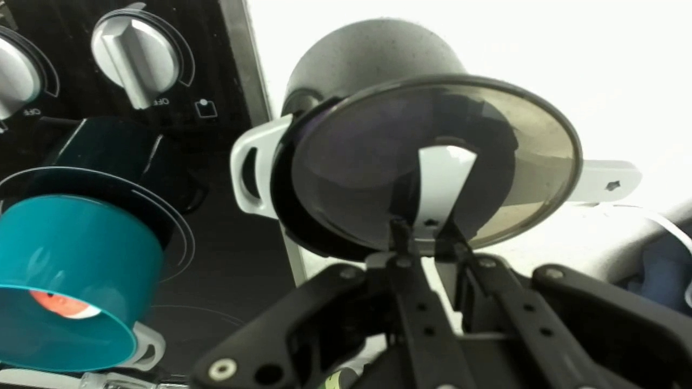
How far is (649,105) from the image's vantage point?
0.257m

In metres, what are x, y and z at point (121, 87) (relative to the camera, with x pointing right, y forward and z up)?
(-0.127, 0.224, 0.061)

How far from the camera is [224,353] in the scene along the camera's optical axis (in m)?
0.088

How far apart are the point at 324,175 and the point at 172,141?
145mm

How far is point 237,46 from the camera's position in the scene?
212 millimetres

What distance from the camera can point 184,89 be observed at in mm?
228

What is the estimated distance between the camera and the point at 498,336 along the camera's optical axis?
9.6 cm

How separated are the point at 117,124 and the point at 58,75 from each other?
1.48 inches

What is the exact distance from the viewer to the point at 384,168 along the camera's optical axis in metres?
0.149

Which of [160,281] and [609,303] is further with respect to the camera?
[160,281]

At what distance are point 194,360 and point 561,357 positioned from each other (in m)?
0.504

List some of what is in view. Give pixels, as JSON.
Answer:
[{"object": "round see-through black lid", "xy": [373, 173]}]

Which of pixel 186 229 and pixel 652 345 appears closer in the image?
pixel 652 345

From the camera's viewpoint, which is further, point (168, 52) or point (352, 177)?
point (168, 52)

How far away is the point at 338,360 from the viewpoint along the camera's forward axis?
4.58 inches

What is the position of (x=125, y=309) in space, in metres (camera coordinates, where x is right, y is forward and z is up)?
(-0.141, 0.252, -0.073)

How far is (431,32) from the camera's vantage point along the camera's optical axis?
8.22 inches

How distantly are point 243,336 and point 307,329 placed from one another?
0.016 m
